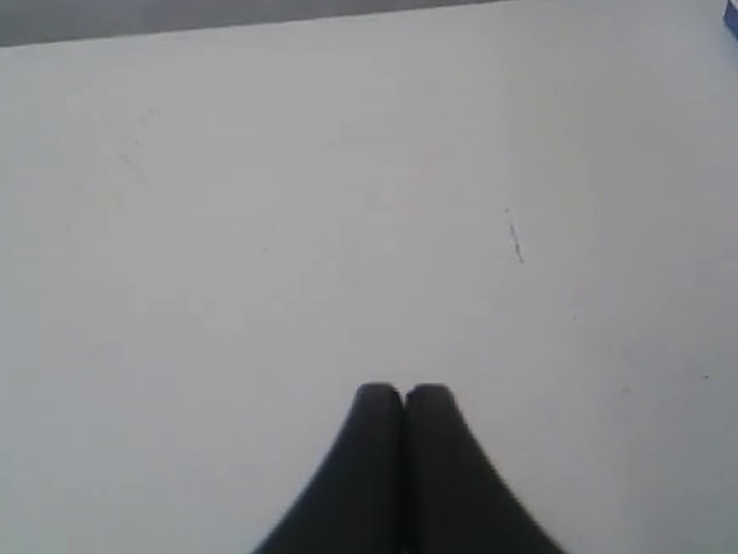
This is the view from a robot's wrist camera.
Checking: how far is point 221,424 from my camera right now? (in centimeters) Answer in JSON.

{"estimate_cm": 39.0}

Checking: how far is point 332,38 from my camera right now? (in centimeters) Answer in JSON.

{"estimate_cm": 61.5}

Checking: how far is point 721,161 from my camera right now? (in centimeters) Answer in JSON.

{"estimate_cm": 48.0}

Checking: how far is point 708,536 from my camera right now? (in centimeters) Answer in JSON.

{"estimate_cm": 33.1}

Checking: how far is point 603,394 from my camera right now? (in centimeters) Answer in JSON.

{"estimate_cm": 38.0}

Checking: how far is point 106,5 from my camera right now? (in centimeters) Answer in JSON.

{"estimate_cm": 69.3}

